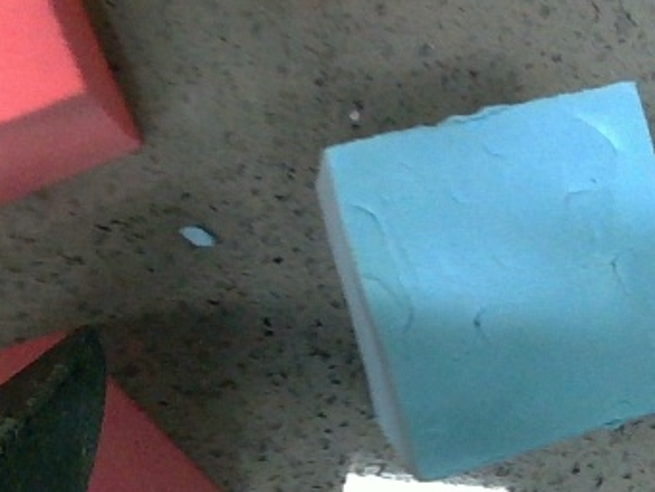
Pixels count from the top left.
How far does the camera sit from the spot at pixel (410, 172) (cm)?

13.2 centimetres

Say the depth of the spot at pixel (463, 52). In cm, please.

19.5 centimetres

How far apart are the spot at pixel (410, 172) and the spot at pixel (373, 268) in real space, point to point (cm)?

1.8 centimetres

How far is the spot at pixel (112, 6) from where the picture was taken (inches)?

7.4 inches

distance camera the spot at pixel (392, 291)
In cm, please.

13.0 centimetres

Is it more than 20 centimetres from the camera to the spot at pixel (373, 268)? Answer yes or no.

No

